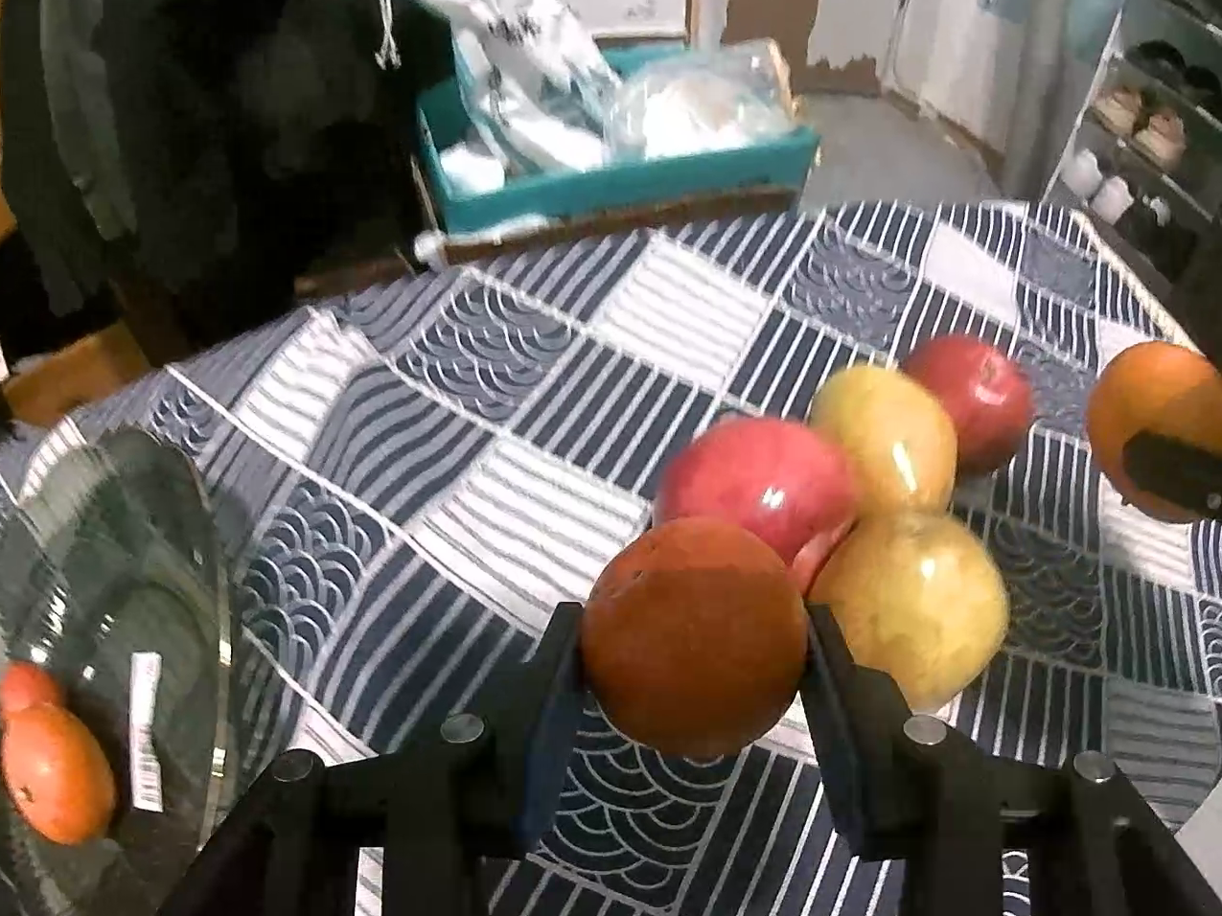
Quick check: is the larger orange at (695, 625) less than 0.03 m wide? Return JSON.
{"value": false}
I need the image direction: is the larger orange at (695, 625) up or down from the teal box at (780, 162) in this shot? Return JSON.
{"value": "down"}
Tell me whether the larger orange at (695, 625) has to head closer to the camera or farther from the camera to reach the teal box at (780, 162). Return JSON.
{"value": "farther"}
